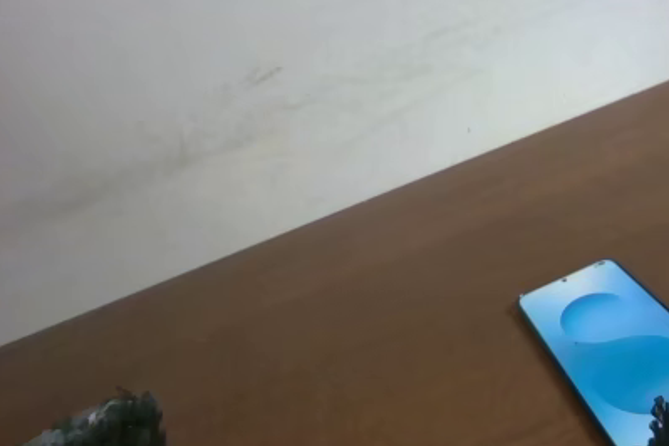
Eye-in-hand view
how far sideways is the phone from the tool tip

Right 119 millimeters.

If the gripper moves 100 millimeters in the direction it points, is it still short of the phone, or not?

Yes.

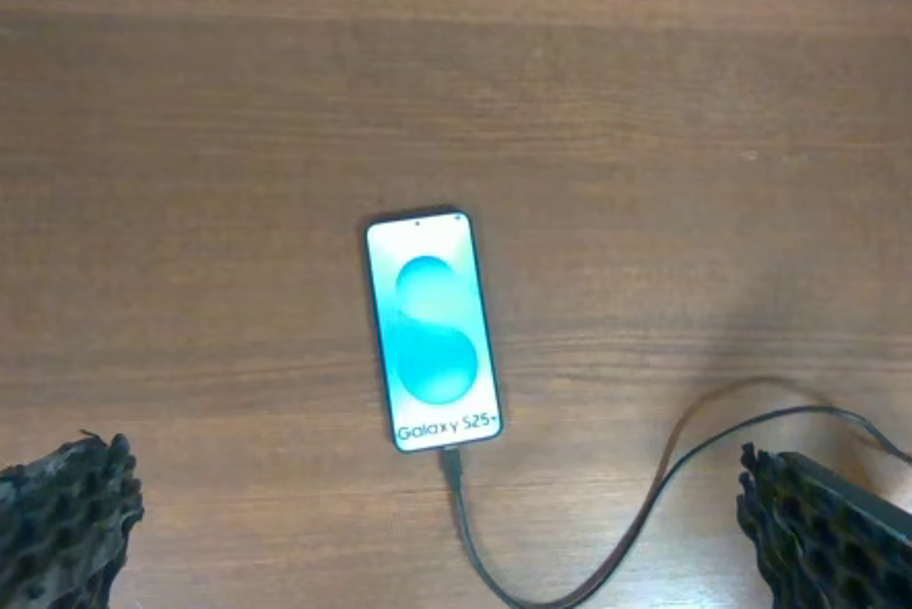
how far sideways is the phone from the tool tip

Left 11 millimeters.

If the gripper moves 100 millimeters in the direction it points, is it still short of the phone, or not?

Yes.

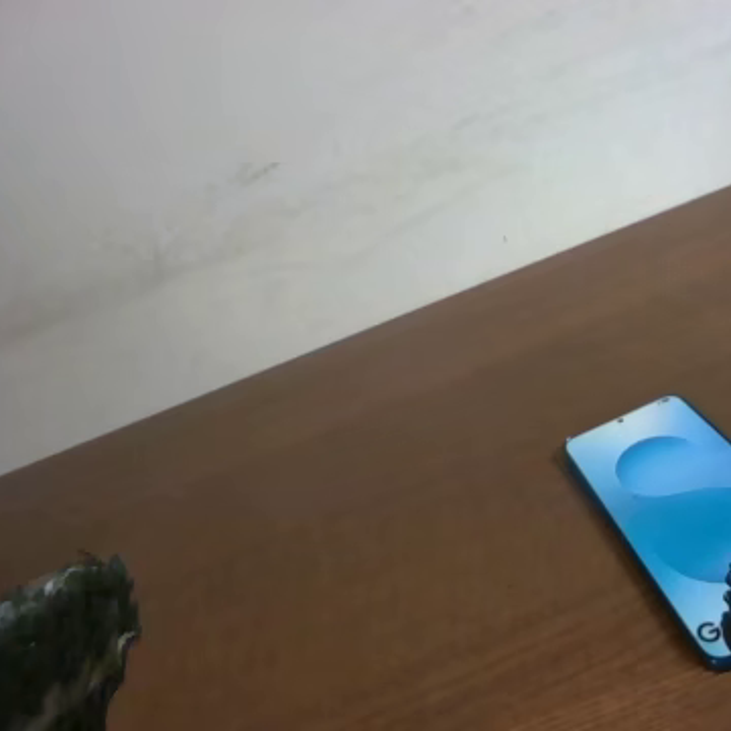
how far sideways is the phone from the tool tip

Right 120 millimeters.

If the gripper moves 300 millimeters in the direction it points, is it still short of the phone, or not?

No.

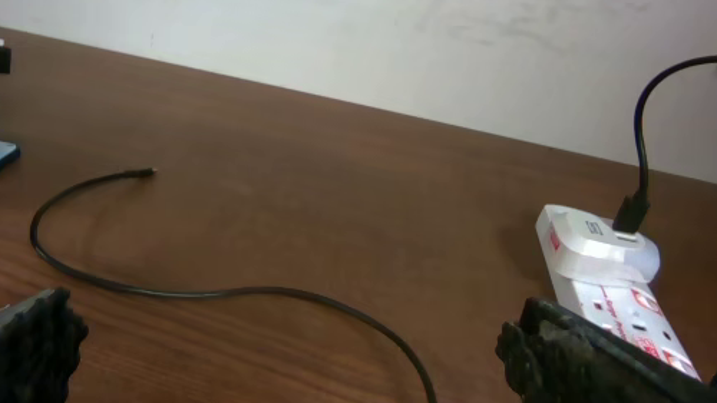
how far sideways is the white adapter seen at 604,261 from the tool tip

Right 213 millimeters.

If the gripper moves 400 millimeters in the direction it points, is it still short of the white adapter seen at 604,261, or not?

No.

